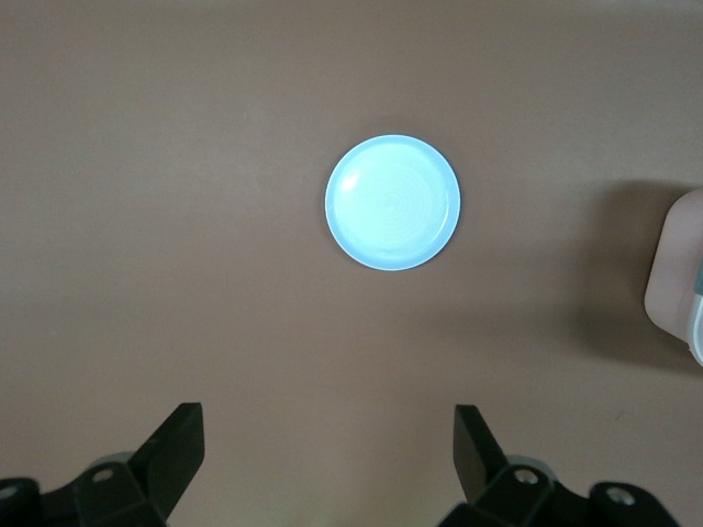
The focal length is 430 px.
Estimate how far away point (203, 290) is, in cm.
64.6
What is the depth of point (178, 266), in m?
0.64
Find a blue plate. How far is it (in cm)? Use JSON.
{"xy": [392, 201], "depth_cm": 59.9}
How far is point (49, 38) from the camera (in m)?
0.61
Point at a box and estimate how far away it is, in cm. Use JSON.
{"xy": [676, 276], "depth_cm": 51.9}
